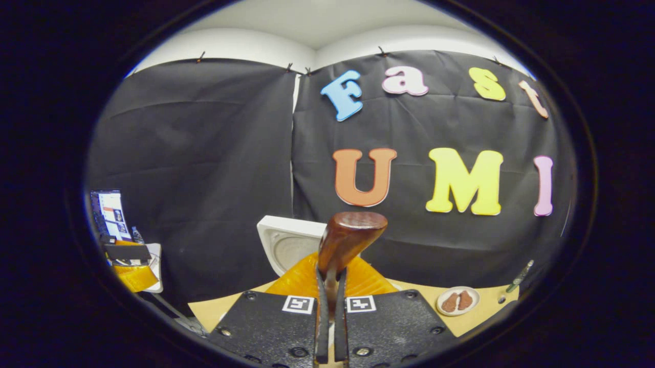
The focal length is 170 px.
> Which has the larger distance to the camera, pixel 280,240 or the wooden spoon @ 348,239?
pixel 280,240
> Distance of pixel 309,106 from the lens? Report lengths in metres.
0.835
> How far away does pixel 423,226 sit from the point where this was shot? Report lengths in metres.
0.605
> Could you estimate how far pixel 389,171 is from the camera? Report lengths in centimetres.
69.8
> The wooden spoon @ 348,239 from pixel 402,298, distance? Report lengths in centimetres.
5.0
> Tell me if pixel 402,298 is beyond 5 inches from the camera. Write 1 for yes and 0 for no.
0
